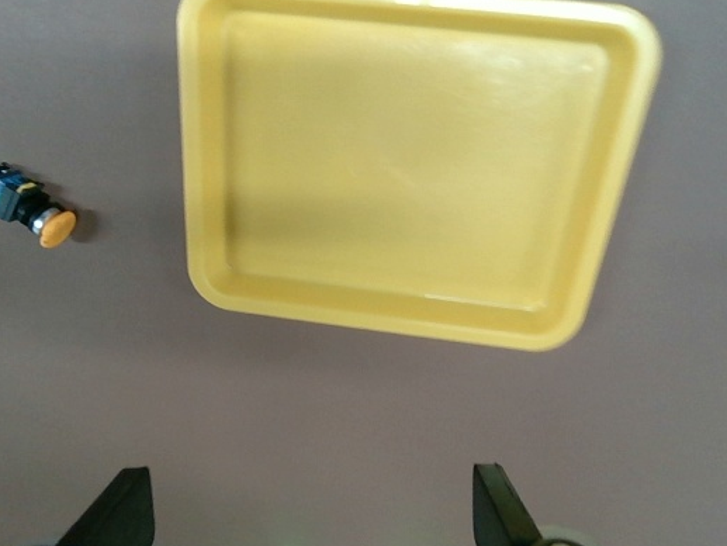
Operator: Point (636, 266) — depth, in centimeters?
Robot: 45.0
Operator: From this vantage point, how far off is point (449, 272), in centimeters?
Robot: 47.1
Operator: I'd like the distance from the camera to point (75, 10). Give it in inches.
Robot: 16.4
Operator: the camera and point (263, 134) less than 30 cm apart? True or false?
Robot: false
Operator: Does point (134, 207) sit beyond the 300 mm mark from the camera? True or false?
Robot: true
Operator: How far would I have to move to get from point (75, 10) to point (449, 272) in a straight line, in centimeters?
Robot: 36.6
